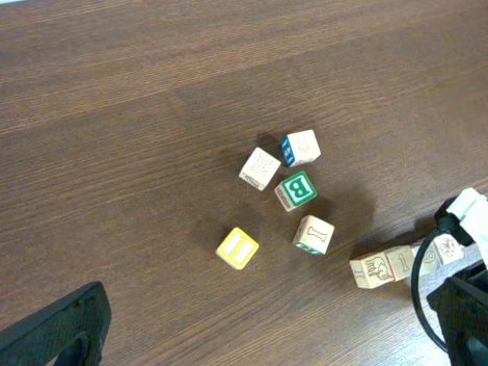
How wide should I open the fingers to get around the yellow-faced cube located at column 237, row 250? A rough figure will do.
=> Approx. 3 cm.
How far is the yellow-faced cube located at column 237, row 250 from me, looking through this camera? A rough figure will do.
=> Approx. 32 cm.
